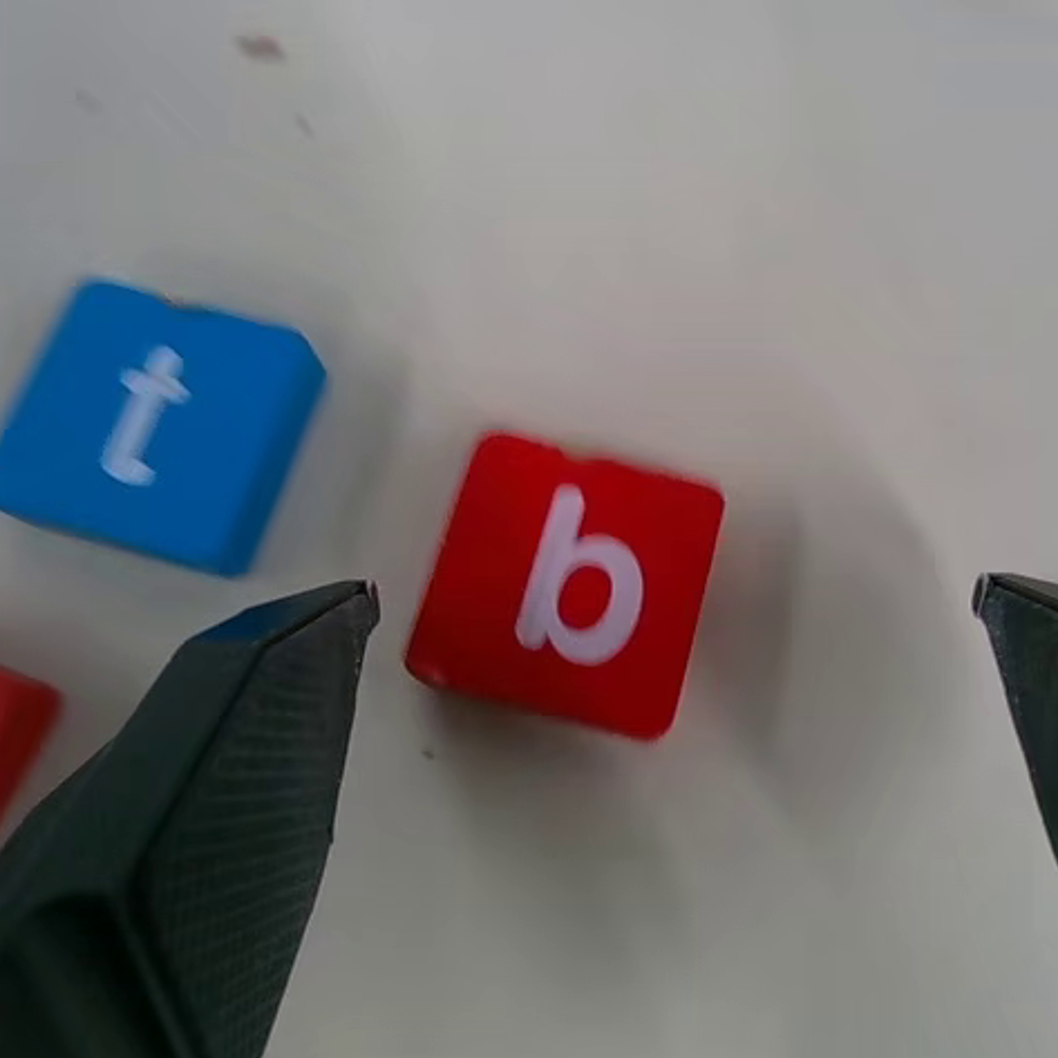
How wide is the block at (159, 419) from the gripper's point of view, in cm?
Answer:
3.4 cm.
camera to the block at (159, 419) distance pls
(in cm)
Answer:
11.0 cm.
